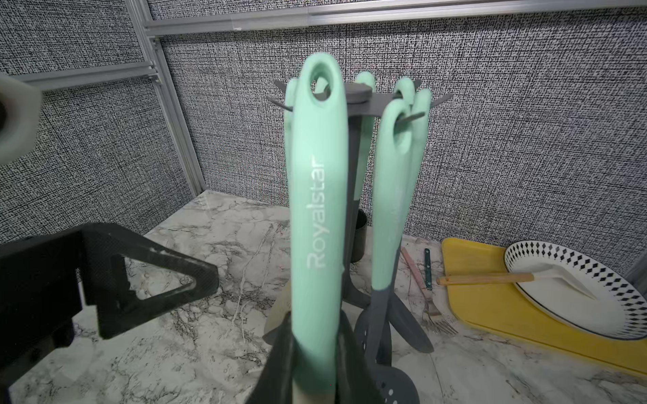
Tell me how far into the scene the surface at (497, 74) sits, measured from the camera.
A) 16.9 inches
B) 30.6 inches
A
From the camera's point of view, is the skimmer at (317, 181) or the surface at (398, 105) farther away?
A) the surface at (398, 105)
B) the skimmer at (317, 181)
A
I want to know how far the surface at (307, 72) is from the camera.
A) 2.9 inches
B) 0.5 inches
C) 1.7 inches
D) 0.9 inches
A
